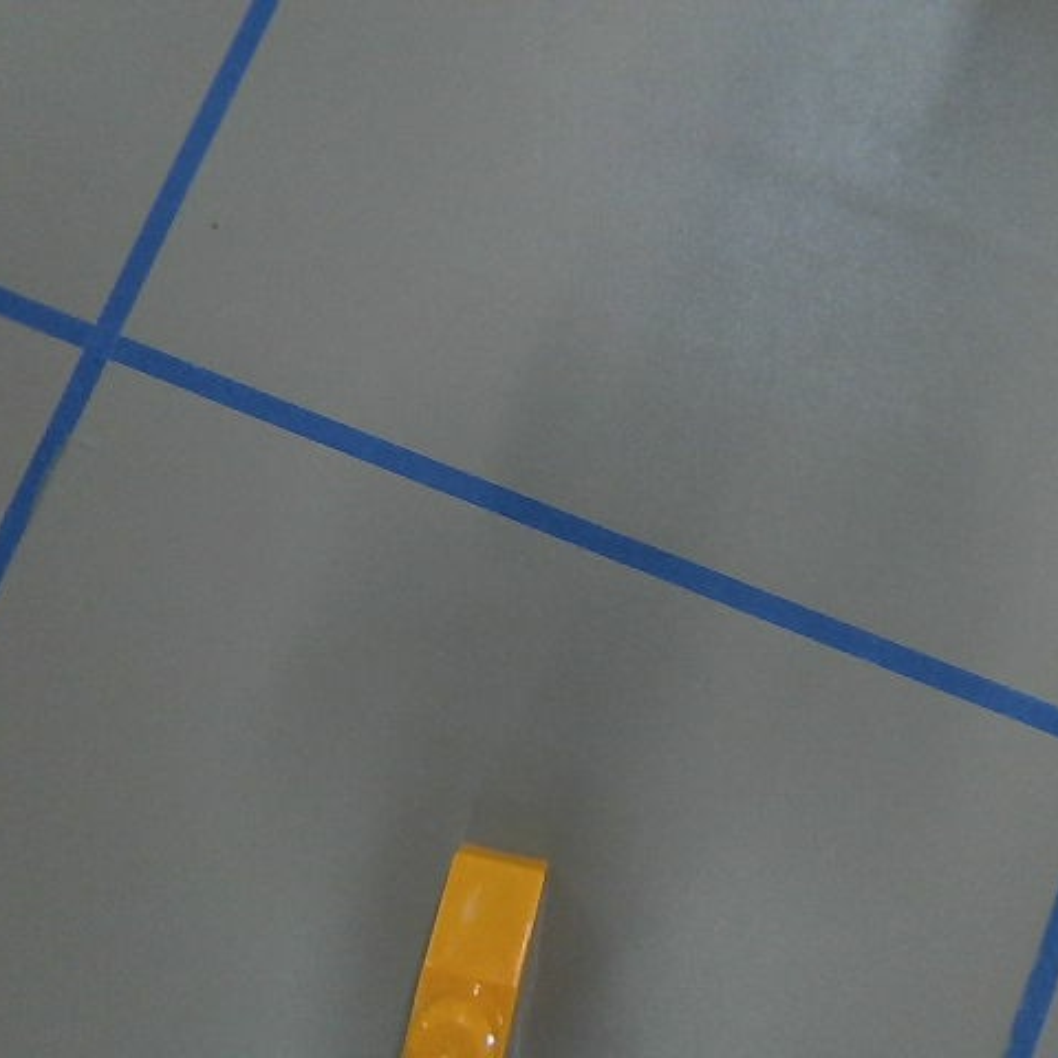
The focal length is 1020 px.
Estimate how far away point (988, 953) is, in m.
0.354
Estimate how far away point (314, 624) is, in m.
0.369
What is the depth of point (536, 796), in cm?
36.1
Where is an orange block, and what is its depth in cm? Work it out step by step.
Position in the image: (479, 948)
Opposite edges: (427, 948), (522, 969)
Apparent size = sqrt((522 - 427)**2 + (969 - 948)**2) = 97 px
Physical size ~ 3.1 cm
Depth = focal length * physical size / apparent size = 1020 * 3.1 / 97 = 32.6 cm
